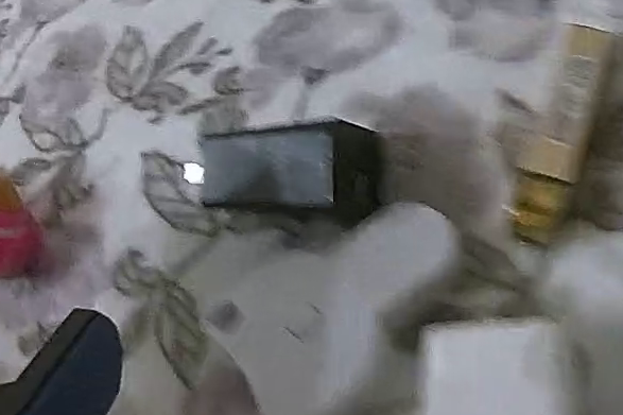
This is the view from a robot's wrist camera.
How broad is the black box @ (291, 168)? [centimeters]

Around 2.7 cm across.

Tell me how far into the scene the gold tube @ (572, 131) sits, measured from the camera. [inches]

Roughly 7.9 in.

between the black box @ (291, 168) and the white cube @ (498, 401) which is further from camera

Looks like the black box.

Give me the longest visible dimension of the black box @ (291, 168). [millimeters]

It's 59 mm long.

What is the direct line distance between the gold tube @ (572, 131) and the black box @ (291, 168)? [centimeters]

About 8.9 cm apart.

